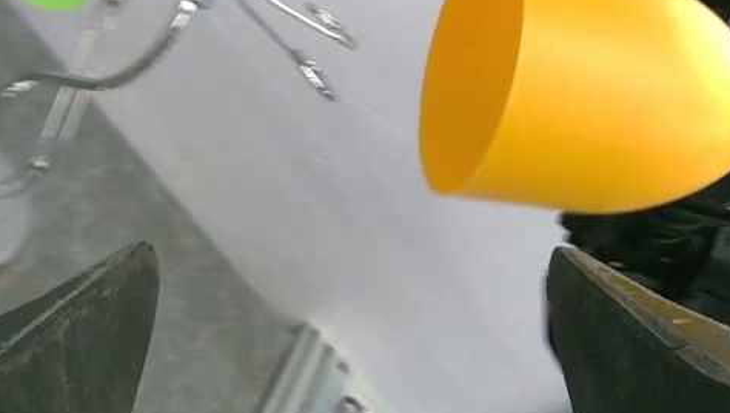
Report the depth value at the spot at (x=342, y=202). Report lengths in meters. Its depth is about 0.800m.
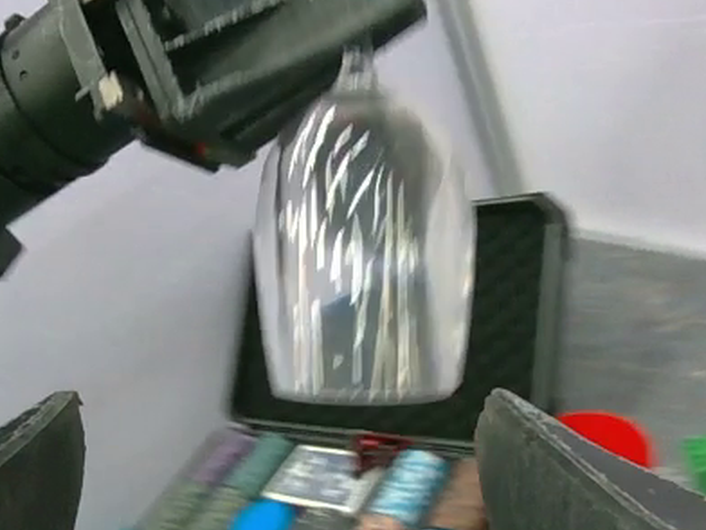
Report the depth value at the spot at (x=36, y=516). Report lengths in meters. Its depth is about 0.113m.
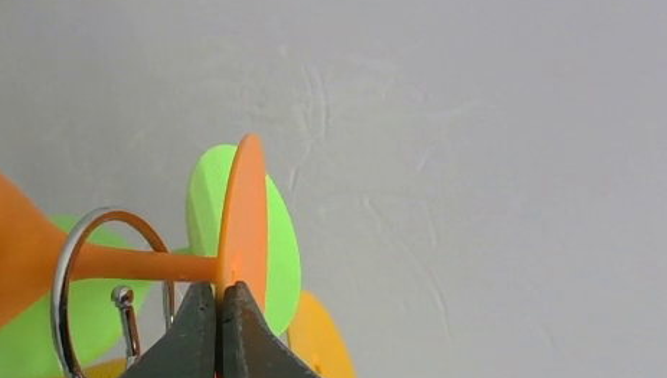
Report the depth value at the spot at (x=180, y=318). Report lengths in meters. Its depth is about 0.112m.
